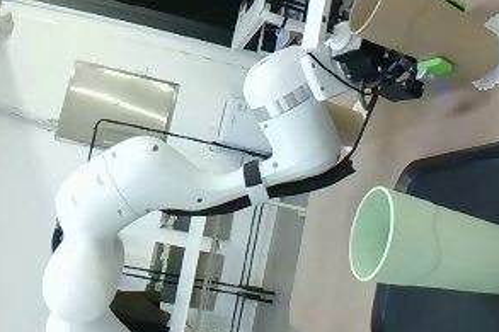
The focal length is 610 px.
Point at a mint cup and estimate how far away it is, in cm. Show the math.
Location: (409, 242)
Opposite edges: (434, 286), (443, 208)
Apparent size = √((443 − 434)² + (286 − 208)²) = 79 px
Actual size ≈ 7.0 cm
Depth = focal length × actual size / apparent size = 610 × 7.0 / 79 = 54.1 cm
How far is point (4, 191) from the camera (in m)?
4.115
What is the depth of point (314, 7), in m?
0.733
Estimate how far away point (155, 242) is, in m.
4.186
